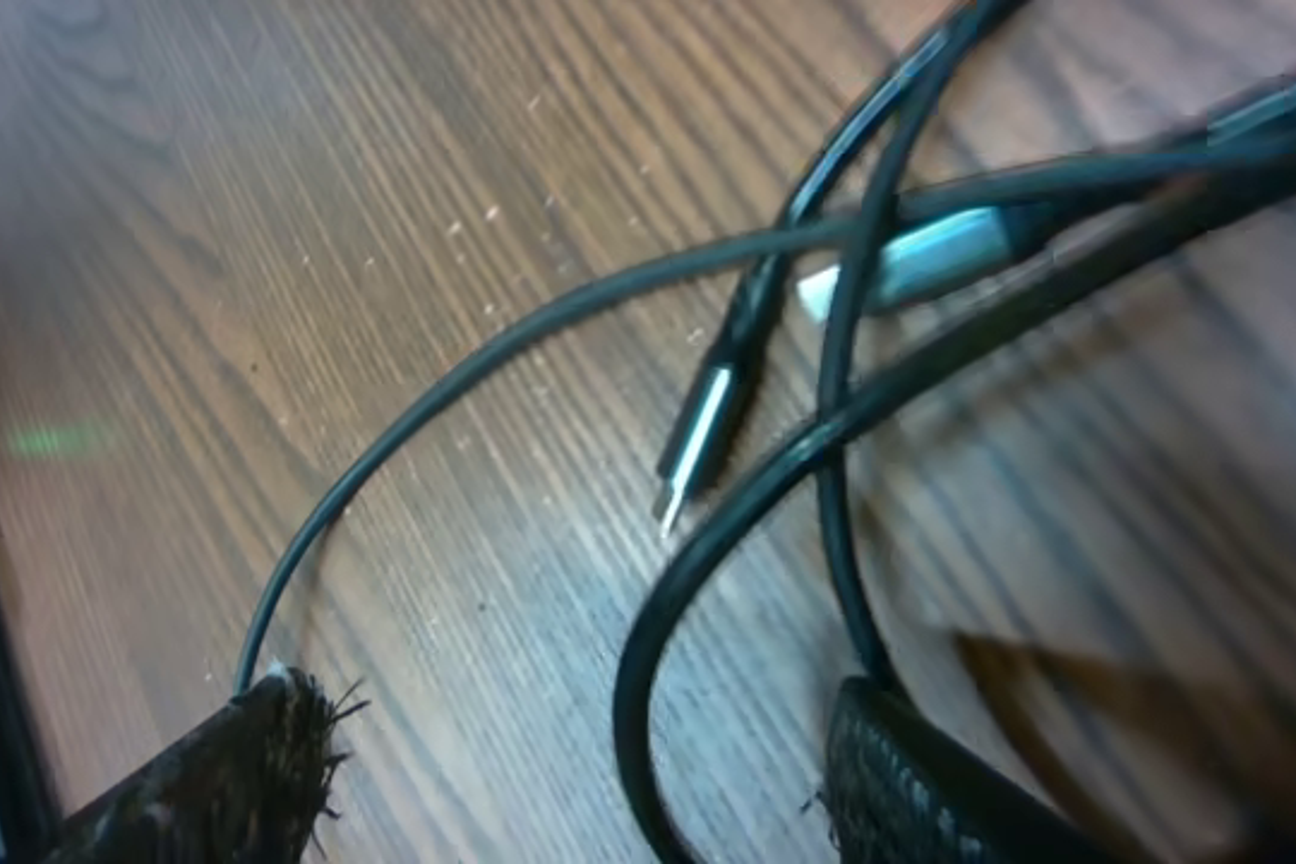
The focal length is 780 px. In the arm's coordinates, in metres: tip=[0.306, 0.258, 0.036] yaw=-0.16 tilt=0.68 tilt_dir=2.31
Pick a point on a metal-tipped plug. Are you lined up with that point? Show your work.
Metal-tipped plug: pixel (702, 452)
Spot straight below the gripper: (732, 625)
Error right in the picture ≈ -0.004 m
Error up in the picture ≈ 0.030 m
Picture right, in the arm's axes = (cos(yaw), sin(yaw)) = (cos(-0.16), sin(-0.16)) = (0.987, -0.159)
Picture up, in the arm's axes = (-sin(yaw), cos(yaw)) = (0.159, 0.987)
Move = error right × picture right + error up × picture up = -0.004 × (0.987, -0.159) + 0.030 × (0.159, 0.987) = (0.001, 0.030) m
New position = tip + move = (0.306, 0.258) + (0.001, 0.030) = (0.307, 0.288) m
Length of the move = √(0.001² + 0.030²) = 0.030 m
Lined up (within 0.02 m)? 0.030 ≥ 0.02, so no
